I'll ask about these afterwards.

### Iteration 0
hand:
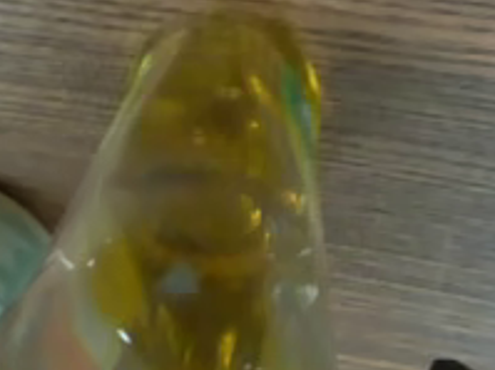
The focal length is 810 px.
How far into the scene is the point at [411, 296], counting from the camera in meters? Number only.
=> 0.224

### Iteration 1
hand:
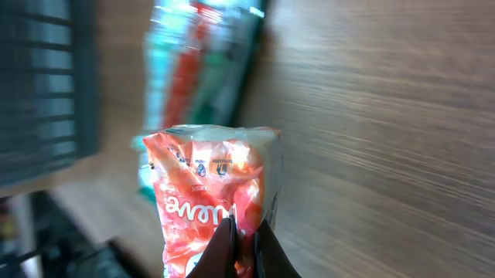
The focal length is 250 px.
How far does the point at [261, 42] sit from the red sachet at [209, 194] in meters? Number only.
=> 0.155
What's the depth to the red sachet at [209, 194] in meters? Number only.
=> 0.099
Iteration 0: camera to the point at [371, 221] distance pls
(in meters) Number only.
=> 0.215

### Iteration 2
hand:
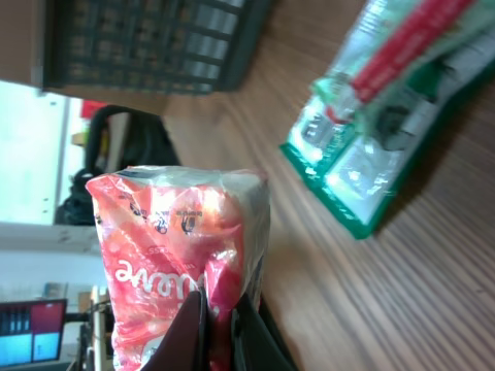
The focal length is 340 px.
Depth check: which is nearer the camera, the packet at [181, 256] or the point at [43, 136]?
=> packet at [181, 256]
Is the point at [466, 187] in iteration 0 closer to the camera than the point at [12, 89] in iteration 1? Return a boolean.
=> true
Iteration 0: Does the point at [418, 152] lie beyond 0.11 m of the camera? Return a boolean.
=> true

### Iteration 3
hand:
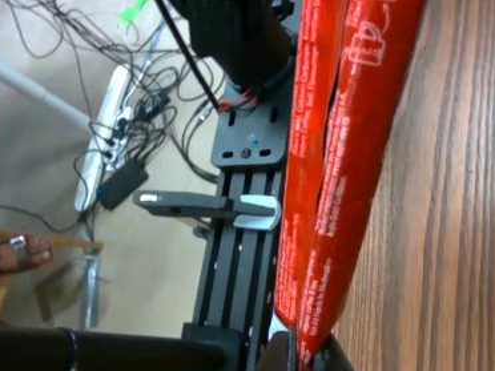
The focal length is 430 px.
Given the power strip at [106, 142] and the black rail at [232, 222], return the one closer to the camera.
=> black rail
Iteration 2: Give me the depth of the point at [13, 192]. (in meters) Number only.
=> 2.525
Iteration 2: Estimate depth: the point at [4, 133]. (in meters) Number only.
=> 2.282
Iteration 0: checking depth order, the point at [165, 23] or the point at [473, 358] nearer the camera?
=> point at [165, 23]
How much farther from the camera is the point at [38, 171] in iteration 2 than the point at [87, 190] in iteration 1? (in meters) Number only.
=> 1.977
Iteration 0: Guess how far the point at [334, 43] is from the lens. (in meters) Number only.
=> 0.195
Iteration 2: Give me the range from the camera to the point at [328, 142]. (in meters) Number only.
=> 0.328
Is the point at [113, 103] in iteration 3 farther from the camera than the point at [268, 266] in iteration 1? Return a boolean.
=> true
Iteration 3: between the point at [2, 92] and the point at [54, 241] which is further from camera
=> point at [2, 92]
